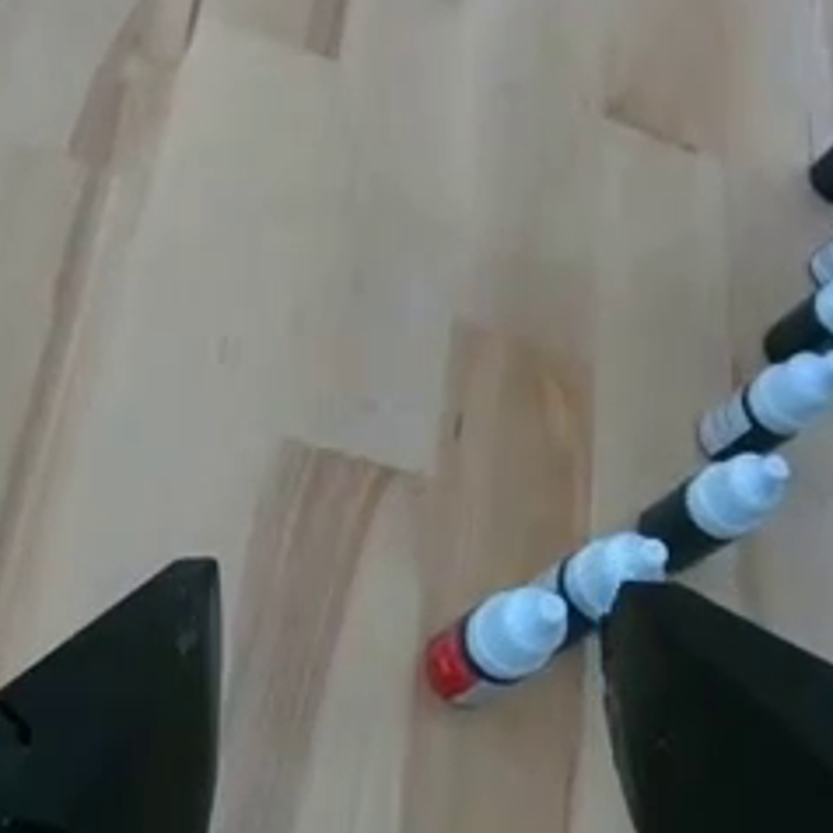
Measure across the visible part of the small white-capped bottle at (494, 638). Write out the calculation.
Physical span ≈ 1.7 cm
Edges: (477, 605), (517, 680)
Span in pixels = √((517 - 477)² + (680 - 605)²) = 85 px
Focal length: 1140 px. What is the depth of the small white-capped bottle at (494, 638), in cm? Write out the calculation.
Depth = focal length × physical span / span in pixels = 1140 × 1.7 / 85 = 22.8 cm
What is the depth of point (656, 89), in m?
0.374
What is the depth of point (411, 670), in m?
0.263
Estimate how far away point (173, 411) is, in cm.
27.4
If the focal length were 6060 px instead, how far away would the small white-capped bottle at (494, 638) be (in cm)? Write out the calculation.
Depth = focal length × physical span / span in pixels = 6060 × 1.7 / 85 = 121.2 cm
